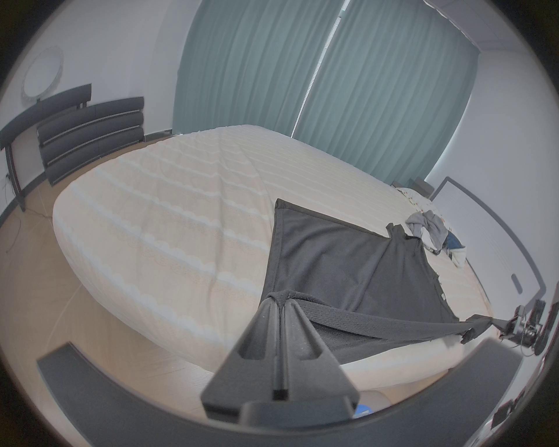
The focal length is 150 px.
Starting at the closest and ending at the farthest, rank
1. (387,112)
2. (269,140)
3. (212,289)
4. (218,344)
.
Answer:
(218,344) → (212,289) → (269,140) → (387,112)

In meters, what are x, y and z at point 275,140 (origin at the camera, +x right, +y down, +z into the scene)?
(-0.021, -0.539, 0.914)

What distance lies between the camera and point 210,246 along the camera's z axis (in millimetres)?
217

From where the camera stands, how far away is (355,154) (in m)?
1.446

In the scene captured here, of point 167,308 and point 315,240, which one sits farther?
point 315,240

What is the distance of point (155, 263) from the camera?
0.166 metres

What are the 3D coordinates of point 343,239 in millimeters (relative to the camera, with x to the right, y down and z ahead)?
(149, 36, 332)

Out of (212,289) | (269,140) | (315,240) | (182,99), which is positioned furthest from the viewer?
(182,99)

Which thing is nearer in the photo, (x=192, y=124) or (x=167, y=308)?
(x=167, y=308)

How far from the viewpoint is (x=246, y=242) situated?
0.818ft

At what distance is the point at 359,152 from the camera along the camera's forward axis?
4.672ft

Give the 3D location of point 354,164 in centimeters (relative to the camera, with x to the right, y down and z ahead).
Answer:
(84.3, -66.1, 151.4)

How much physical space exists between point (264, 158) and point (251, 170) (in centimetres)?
16.0

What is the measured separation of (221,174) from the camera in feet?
1.238

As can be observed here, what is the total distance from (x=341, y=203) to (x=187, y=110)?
2.217 meters

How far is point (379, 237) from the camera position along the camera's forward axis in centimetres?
39.7

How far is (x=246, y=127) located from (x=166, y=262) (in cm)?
114.8

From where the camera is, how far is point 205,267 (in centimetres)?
19.1

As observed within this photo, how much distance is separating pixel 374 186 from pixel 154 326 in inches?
47.87

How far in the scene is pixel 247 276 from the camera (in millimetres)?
206

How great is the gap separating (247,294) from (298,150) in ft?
3.005

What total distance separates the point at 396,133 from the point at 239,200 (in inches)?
71.93

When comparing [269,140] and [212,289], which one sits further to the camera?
[269,140]
